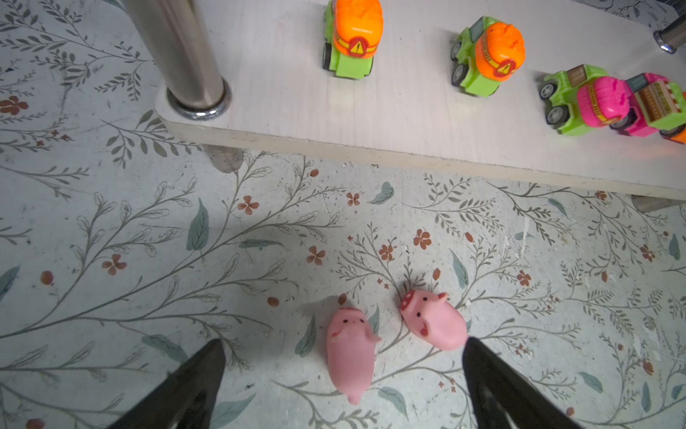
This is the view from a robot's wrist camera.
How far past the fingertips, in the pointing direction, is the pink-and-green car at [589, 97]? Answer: ~0.119m.
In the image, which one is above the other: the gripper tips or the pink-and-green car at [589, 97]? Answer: The pink-and-green car at [589, 97].
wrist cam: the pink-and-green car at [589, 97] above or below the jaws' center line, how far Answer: Up by 0.081m.
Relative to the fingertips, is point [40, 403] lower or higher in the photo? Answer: Lower.
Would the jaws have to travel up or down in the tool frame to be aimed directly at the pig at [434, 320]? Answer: Down.
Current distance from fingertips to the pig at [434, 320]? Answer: ~0.096m.
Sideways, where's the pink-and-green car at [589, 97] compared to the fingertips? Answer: Right by 0.172m.
